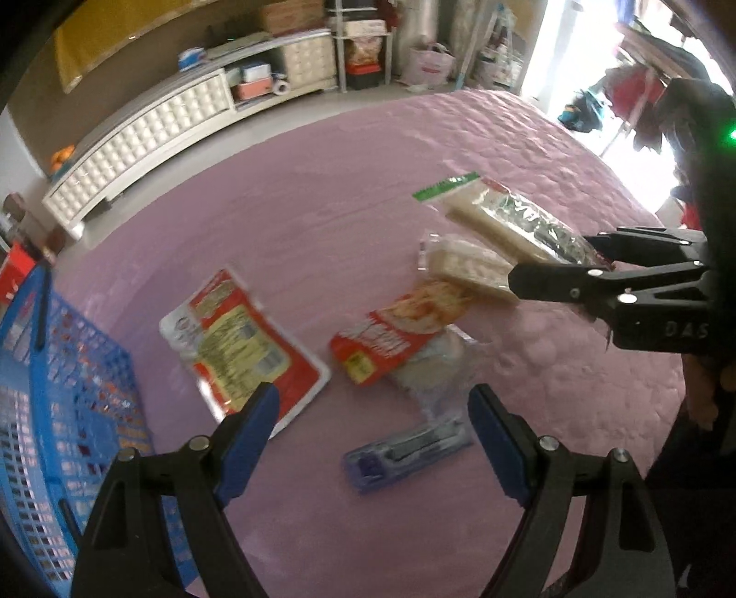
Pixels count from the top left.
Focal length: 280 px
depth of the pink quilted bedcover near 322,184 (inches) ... 10.6
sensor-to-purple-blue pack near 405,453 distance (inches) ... 5.9
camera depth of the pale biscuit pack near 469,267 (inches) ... 8.2
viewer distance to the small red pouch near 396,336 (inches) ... 6.6
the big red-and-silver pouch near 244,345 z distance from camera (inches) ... 7.6
